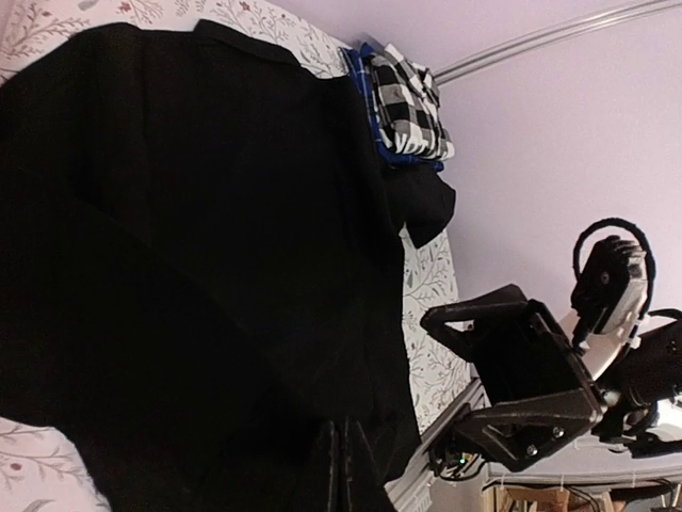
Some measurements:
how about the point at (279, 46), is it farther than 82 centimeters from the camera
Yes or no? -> no
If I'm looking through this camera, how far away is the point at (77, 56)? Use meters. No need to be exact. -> The depth is 0.23 meters.
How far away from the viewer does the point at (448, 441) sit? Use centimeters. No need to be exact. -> Its depth is about 59 centimeters.
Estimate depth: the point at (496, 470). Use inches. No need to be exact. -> Around 30 inches.
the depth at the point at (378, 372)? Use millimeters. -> The point at (378, 372) sits about 472 millimeters away.
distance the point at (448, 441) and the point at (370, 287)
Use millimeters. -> Roughly 359 millimeters in a straight line.
